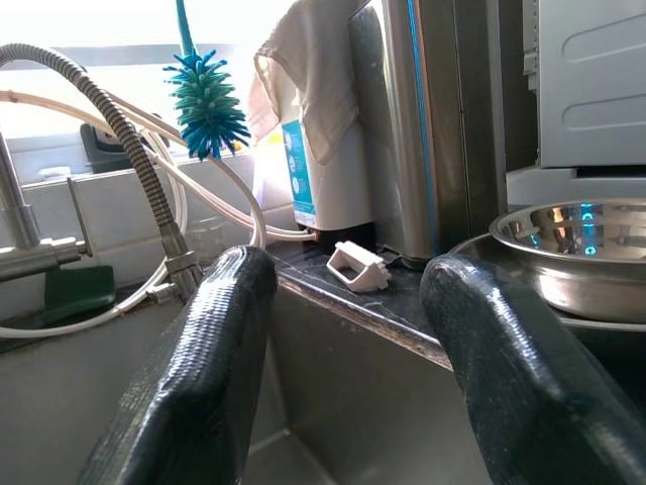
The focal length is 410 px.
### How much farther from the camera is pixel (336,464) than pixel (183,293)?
Close to 3.6 inches.

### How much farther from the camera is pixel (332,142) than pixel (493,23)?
Close to 2.3 inches.

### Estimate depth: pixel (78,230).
15.6 inches from the camera.

